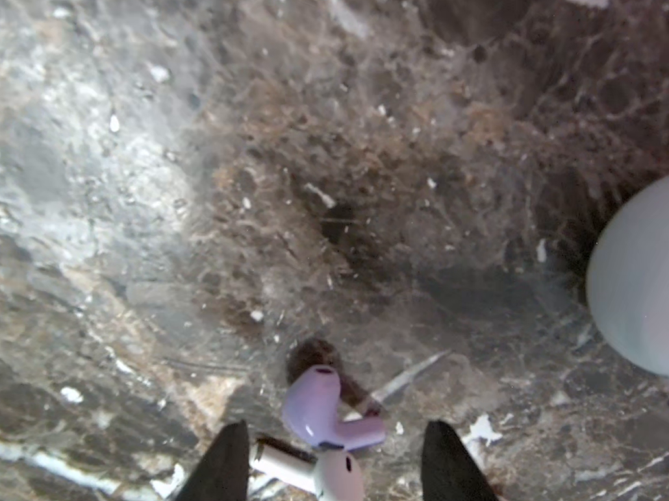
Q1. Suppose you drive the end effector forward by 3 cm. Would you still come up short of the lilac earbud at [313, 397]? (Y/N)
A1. N.

